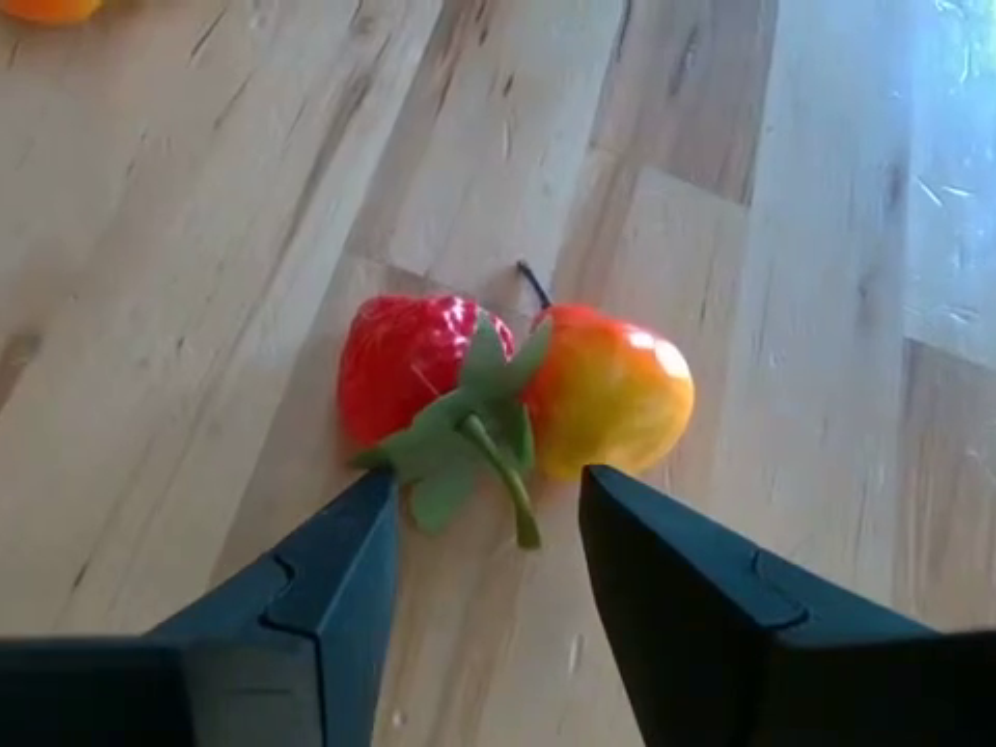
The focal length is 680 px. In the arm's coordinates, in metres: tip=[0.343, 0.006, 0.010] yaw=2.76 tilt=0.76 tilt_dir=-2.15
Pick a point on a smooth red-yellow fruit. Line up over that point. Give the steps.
Smooth red-yellow fruit: at (611, 391)
Spot straight below the gripper: (477, 507)
Offset right in the picture ≈ 0.019 m
Offset up in the picture ≈ 0.016 m
Picture right, in the arm's axes = (cos(yaw), sin(yaw)) = (cos(2.76), sin(2.76)) = (-0.928, 0.372)
Picture up, in the arm's axes = (-sin(yaw), cos(yaw)) = (-0.372, -0.928)
Move = offset right × picture right + offset up × picture up = 0.019 × (-0.928, 0.372) + 0.016 × (-0.372, -0.928) = (-0.024, -0.008) m
New position = tip + move = (0.343, 0.006) + (-0.024, -0.008) = (0.319, -0.002) m
Distance to move = √((-0.024)² + (-0.008)²) = 0.025 m
Lined up already (within 0.02 m)? 0.025 ≥ 0.02, so no
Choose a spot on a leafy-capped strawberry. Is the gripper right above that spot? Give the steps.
Leafy-capped strawberry: at (407, 364)
Spot straight below the gripper: (477, 507)
Offset right in the picture ≈ -0.015 m
Offset up in the picture ≈ 0.020 m
Picture right, in the arm's axes = (cos(yaw), sin(yaw)) = (cos(2.76), sin(2.76)) = (-0.928, 0.372)
Picture up, in the arm's axes = (-sin(yaw), cos(yaw)) = (-0.372, -0.928)
Move = offset right × picture right + offset up × picture up = -0.015 × (-0.928, 0.372) + 0.020 × (-0.372, -0.928) = (0.006, -0.024) m
New position = tip + move = (0.343, 0.006) + (0.006, -0.024) = (0.349, -0.018) m
Distance to move = √(0.006² + (-0.024)²) = 0.025 m
Lined up (within 0.02 m)? 0.025 ≥ 0.02, so no
